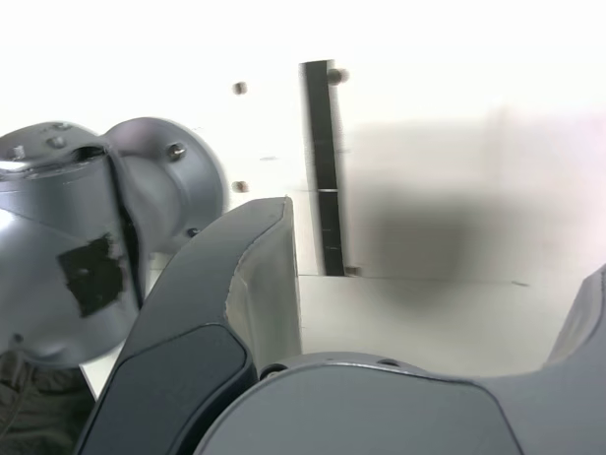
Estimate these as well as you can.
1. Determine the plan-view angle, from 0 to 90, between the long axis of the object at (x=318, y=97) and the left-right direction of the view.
83°
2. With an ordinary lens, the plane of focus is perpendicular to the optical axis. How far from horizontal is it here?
28°
